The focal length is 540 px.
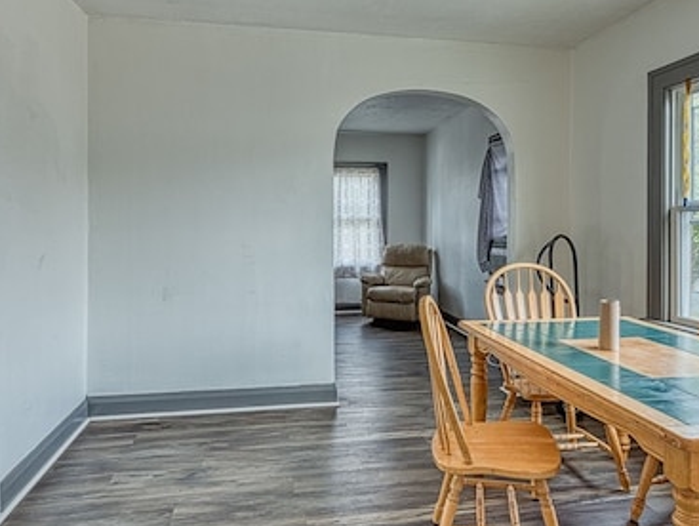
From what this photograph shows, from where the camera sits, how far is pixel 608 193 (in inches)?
142

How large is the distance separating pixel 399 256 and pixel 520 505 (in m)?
4.79

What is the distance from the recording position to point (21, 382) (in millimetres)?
2524

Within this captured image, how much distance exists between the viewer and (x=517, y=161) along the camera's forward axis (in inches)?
156

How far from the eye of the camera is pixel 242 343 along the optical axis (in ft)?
11.9

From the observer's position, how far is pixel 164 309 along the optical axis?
3540mm

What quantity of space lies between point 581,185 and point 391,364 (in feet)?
7.14

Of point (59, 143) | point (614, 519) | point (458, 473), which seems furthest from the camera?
point (59, 143)

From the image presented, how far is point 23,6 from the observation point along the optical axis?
2.44 metres

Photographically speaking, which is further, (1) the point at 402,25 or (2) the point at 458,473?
(1) the point at 402,25

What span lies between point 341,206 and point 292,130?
416 centimetres

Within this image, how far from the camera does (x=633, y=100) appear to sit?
332cm

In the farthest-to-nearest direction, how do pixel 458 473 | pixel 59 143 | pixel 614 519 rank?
pixel 59 143
pixel 614 519
pixel 458 473

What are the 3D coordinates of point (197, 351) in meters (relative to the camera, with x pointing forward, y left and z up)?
(3.60, 0.99, -0.56)

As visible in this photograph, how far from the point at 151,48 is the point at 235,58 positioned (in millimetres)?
527

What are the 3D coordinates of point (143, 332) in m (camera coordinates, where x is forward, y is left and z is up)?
(3.53, 1.32, -0.43)

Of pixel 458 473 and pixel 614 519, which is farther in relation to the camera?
pixel 614 519

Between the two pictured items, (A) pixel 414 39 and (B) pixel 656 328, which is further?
(A) pixel 414 39

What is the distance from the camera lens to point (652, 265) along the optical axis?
319 cm

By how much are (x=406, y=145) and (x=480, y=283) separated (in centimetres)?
289

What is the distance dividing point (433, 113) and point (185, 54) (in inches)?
140

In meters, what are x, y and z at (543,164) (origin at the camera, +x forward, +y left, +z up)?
(3.99, -1.43, 0.74)

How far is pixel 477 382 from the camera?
2.38 metres
